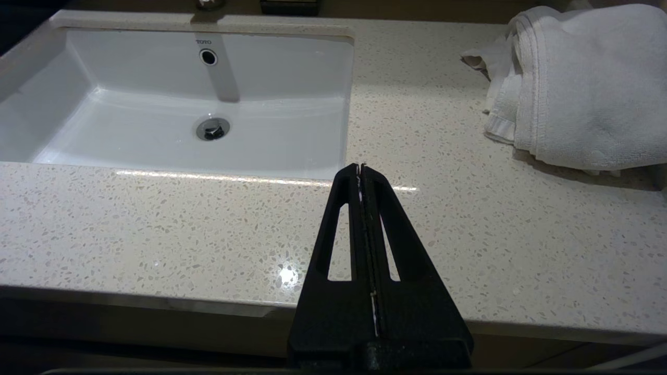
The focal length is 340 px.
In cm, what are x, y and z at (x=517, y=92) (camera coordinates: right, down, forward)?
(16.2, -8.6, 29.7)

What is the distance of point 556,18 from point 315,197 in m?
0.277

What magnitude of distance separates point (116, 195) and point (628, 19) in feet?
1.546

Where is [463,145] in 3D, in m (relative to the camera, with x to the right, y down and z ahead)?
(0.121, -0.042, 0.317)

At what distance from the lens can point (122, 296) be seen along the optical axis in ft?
0.765

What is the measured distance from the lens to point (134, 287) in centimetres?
23.0

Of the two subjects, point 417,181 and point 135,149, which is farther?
point 135,149

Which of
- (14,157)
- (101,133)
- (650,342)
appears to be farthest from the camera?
(101,133)

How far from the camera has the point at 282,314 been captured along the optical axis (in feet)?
0.746

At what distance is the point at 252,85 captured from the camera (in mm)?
564

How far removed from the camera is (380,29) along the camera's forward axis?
470mm

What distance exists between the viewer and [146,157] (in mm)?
520

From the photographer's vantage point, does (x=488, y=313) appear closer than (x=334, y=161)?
Yes

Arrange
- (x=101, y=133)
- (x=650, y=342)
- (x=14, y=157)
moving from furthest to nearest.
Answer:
(x=101, y=133)
(x=14, y=157)
(x=650, y=342)

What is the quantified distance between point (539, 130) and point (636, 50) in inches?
4.05

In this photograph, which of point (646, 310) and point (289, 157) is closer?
point (646, 310)

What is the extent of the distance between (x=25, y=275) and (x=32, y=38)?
0.441 metres

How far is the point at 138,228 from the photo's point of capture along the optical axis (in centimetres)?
26.4

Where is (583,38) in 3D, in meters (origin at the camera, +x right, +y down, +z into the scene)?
(0.212, -0.129, 0.283)

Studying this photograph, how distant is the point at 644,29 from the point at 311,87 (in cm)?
40.7

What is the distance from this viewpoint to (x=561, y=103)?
0.868 ft

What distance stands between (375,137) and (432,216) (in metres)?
0.103

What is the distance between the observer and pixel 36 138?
0.494 m
